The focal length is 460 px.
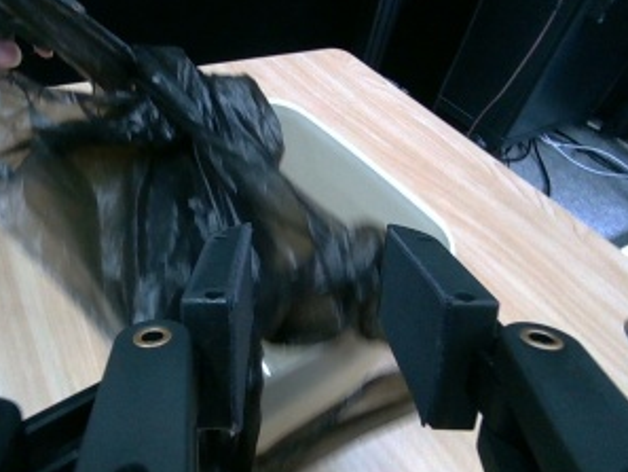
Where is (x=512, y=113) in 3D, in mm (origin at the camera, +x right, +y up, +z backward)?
(664, 413, -1617)

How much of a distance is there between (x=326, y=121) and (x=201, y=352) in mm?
516

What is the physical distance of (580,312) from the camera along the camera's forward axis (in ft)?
1.364

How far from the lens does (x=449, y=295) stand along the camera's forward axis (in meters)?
0.077

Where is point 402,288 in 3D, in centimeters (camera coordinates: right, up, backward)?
(1.7, -1.1, -9.3)

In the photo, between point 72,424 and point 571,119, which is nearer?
point 72,424

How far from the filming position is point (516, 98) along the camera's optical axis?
5.213 ft

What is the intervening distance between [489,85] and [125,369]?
1737 millimetres

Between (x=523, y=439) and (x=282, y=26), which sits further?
(x=282, y=26)

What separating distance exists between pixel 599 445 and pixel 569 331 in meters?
0.392

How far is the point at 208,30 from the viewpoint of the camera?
3.258ft

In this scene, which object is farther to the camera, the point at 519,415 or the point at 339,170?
the point at 339,170

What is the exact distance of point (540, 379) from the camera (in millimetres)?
62

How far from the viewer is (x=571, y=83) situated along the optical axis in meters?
1.722

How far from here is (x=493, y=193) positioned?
520 millimetres

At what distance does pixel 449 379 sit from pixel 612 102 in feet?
7.798

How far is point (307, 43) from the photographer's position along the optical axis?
49.33 inches

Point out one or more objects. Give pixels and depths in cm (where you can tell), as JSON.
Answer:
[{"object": "blurred bag", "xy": [172, 125]}, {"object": "bin", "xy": [354, 170], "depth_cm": 26.7}]
